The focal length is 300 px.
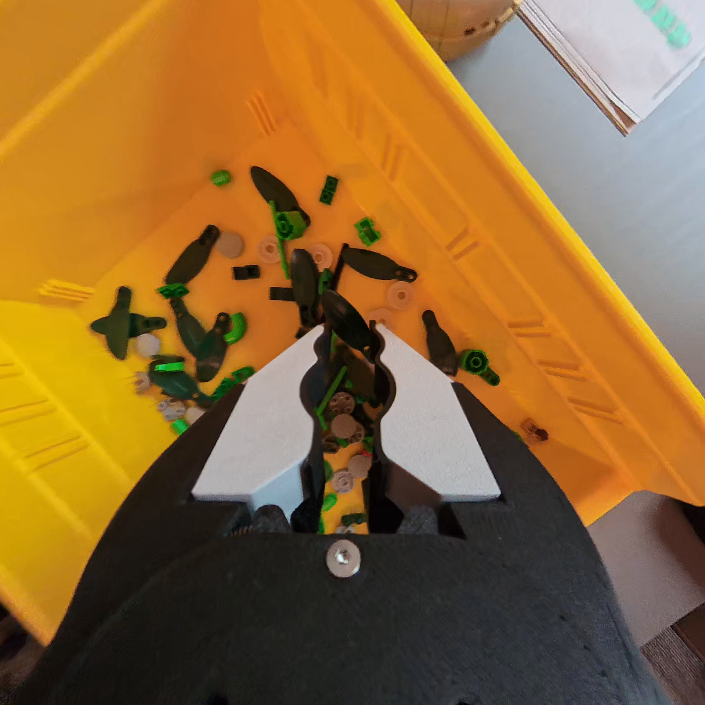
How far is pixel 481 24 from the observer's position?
13.6 cm

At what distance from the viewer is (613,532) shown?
20.0 cm

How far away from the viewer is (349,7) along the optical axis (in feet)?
0.300

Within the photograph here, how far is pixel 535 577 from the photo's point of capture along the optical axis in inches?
2.00

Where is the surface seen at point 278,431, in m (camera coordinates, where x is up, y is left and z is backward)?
(-0.021, 0.020, -0.078)

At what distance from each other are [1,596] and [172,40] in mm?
210

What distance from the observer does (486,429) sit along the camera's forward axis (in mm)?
79

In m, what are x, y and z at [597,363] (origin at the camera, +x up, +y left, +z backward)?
(-0.004, -0.092, -0.112)

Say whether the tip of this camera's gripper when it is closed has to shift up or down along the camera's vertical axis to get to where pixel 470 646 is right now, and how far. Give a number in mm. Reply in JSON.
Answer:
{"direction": "down", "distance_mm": 55}

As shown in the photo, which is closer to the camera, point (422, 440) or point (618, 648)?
point (618, 648)

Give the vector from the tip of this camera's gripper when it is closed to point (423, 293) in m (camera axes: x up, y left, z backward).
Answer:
(0.023, -0.046, -0.035)

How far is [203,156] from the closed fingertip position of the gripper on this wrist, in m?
0.129

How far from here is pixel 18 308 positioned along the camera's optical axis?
0.161 m

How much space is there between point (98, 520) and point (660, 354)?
8.67 inches

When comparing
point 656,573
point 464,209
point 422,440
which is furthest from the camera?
point 656,573

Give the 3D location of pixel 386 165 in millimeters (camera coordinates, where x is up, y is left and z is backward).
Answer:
(83, -15, -132)

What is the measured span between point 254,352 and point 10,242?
0.120 meters

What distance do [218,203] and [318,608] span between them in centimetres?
20.6

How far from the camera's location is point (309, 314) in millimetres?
180

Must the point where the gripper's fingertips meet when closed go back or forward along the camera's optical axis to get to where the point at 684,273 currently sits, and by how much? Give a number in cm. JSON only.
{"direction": "forward", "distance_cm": 3.6}

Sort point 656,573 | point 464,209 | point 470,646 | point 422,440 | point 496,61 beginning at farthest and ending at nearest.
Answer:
1. point 656,573
2. point 496,61
3. point 464,209
4. point 422,440
5. point 470,646

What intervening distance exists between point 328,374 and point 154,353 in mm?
112

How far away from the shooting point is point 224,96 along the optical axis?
0.148 meters

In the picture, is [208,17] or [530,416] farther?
[530,416]

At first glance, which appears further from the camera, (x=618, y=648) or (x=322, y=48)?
(x=322, y=48)

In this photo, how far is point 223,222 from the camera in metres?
0.184

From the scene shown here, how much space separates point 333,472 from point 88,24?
0.744 feet
